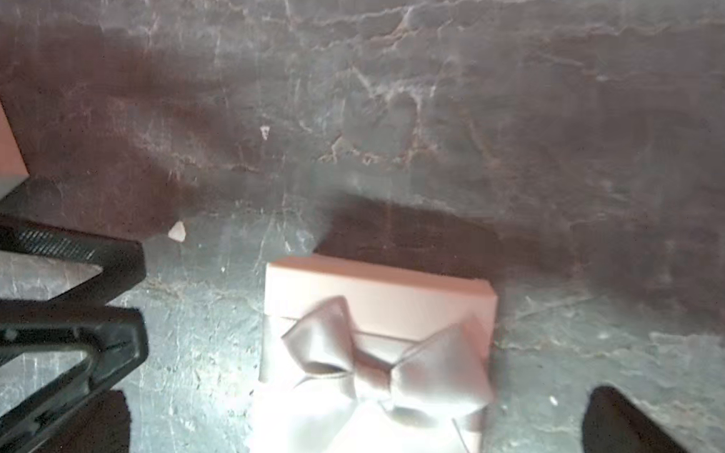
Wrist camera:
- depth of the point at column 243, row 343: 8.4 inches
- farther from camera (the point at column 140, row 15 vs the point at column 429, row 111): the point at column 140, row 15
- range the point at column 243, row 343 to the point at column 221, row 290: 0.9 inches
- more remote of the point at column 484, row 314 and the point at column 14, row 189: the point at column 14, row 189
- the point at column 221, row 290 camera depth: 8.5 inches
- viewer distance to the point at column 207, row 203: 8.5 inches
